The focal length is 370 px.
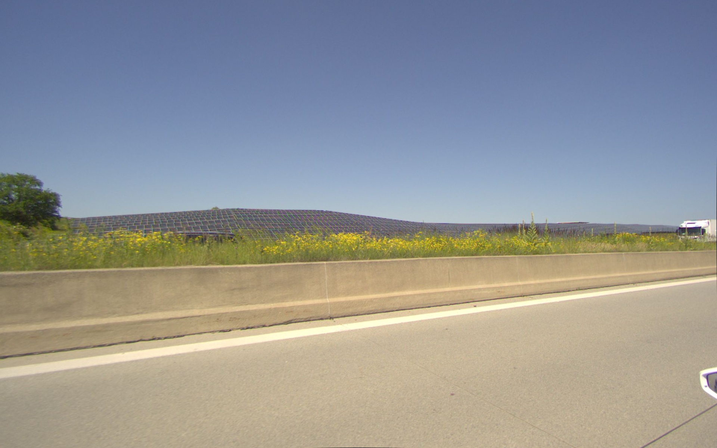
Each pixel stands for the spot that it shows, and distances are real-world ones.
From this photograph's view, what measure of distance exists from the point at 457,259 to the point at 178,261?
5.32 meters

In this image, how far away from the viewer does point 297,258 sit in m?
6.37

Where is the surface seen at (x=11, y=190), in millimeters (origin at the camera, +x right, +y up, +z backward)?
(-69095, 6896, -72671)

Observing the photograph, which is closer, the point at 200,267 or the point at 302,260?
the point at 200,267

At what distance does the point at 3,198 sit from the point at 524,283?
102m

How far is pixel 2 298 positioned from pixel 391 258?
5.47 m

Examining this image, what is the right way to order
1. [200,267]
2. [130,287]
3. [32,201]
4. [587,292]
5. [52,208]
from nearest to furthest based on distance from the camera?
[130,287], [200,267], [587,292], [32,201], [52,208]

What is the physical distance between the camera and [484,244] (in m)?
8.74

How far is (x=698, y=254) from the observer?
14302mm

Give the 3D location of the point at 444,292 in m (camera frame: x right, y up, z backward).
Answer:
(1.69, -1.29, -7.46)

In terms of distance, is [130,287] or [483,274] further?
[483,274]

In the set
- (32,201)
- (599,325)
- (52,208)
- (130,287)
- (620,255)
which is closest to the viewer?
(130,287)

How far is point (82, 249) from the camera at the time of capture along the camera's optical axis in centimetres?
596

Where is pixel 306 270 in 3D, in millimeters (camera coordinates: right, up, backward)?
(-900, -690, -6069)

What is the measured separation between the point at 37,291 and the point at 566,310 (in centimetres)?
814

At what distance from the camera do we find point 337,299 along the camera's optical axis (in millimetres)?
6232

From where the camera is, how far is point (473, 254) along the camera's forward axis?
8450mm

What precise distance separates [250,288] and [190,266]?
90 cm

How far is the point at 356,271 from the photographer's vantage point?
657cm

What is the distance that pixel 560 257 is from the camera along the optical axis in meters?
9.72

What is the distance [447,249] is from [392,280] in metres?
2.03

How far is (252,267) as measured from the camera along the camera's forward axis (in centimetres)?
560
